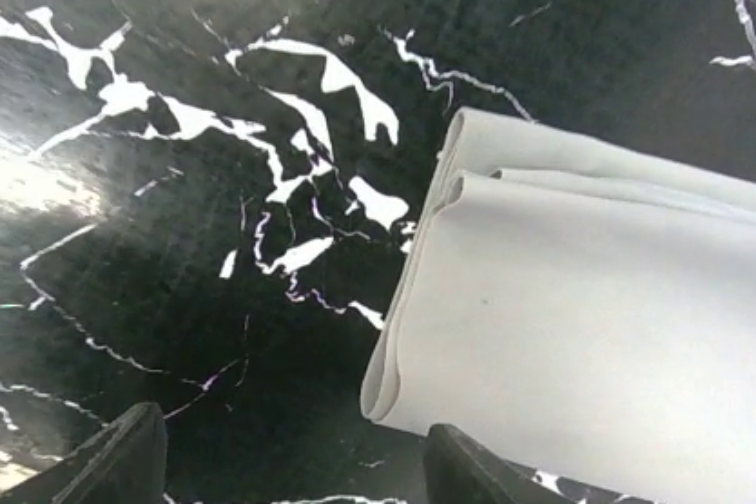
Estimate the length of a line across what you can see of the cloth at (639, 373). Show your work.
Physical span ≈ 8.2 cm
Edges: (607, 487), (697, 169)
Span in pixels = √((697 − 607)² + (487 − 169)²) = 330 px
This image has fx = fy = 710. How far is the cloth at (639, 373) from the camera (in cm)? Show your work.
Distance = focal length × physical span ÷ span in pixels = 710 × 8.2 ÷ 330 = 17.6 cm
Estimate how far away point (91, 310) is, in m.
0.151
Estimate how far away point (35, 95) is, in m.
0.138
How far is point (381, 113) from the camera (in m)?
0.151
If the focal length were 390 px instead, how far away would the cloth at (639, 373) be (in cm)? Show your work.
Distance = focal length × physical span ÷ span in pixels = 390 × 8.2 ÷ 330 = 9.7 cm
